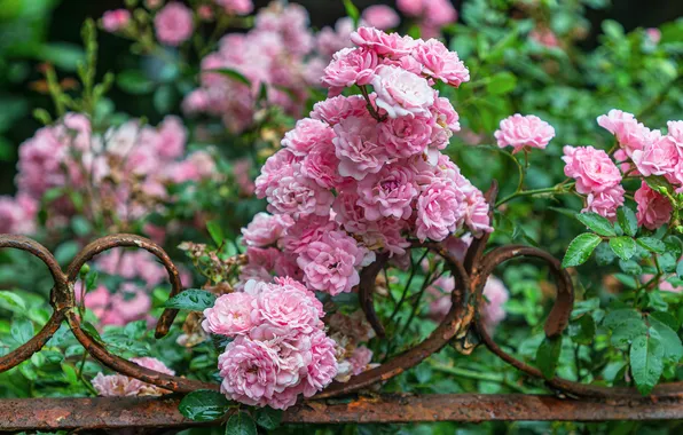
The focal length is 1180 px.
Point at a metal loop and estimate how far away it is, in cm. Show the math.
Location: (423, 347)
Opposite edges: (327, 397), (469, 277)
Span in the image = √((469 − 327)² + (397 − 277)²) = 186 px
Actual span ≈ 12.8 cm
Depth = focal length × actual span ÷ span in the image = 1180 × 12.8 ÷ 186 = 81.2 cm
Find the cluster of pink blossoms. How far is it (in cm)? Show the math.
Location: (364, 167)
Opposite edges: (293, 275), (445, 48)
Span in the image = √((445 − 293)² + (275 − 48)²) = 273 px
Actual span ≈ 17.4 cm
Depth = focal length × actual span ÷ span in the image = 1180 × 17.4 ÷ 273 = 75.2 cm
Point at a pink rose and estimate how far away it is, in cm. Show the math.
Location: (131, 382)
Opposite edges: (95, 389), (174, 372)
Span in the image = √((174 − 95)² + (389 − 372)²) = 81 px
Actual span ≈ 5.6 cm
Depth = focal length × actual span ÷ span in the image = 1180 × 5.6 ÷ 81 = 81.6 cm
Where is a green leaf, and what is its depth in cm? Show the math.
Location: (646, 362)
Opposite edges: (645, 394), (646, 335)
Span in the image = √((646 − 645)² + (394 − 335)²) = 59 px
Actual span ≈ 4.0 cm
Depth = focal length × actual span ÷ span in the image = 1180 × 4.0 ÷ 59 = 80.0 cm
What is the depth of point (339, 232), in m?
0.768
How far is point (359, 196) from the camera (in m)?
0.754
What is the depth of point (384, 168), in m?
0.750
